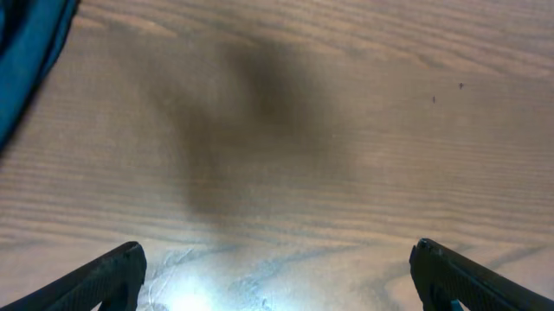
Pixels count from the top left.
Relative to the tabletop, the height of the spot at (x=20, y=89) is 15 mm.
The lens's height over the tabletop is 242 mm.
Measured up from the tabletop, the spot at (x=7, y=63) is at 20 mm.
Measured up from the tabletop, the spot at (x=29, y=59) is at 17 mm.
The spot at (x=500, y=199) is 0 mm above the tabletop.
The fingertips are 144 mm off the tabletop.
